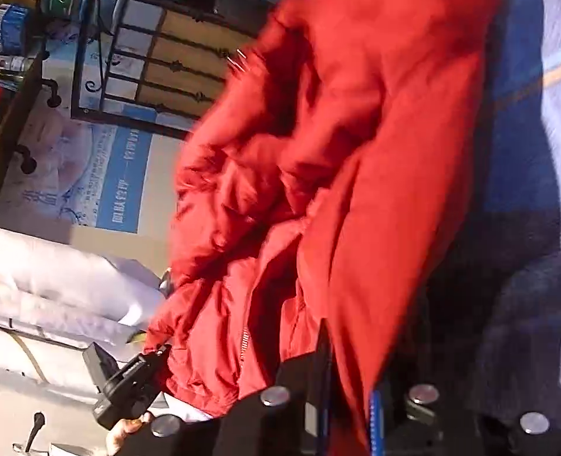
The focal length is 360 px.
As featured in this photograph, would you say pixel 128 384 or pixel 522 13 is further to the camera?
pixel 128 384

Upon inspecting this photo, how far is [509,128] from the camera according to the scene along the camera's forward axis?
217mm

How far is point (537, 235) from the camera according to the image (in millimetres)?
186

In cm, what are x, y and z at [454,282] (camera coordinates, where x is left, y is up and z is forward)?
(-12.5, -4.1, 24.0)

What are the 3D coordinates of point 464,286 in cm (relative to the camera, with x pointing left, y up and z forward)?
(-12.9, -4.3, 23.1)

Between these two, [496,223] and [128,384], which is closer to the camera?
[496,223]

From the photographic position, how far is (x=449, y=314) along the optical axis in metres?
0.238

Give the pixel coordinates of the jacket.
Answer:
(351, 142)

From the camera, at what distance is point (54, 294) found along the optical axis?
75.5 cm

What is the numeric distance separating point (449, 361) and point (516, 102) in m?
0.200

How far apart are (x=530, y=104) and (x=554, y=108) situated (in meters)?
0.020

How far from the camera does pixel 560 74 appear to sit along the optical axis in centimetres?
18.0

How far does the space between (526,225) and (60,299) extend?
0.928 meters

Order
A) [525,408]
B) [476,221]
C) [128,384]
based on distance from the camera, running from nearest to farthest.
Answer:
1. [525,408]
2. [476,221]
3. [128,384]

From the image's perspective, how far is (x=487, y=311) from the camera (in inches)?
8.23

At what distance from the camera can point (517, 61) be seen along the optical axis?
0.699ft

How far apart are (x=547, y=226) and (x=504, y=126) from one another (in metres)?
0.086

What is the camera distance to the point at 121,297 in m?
0.851
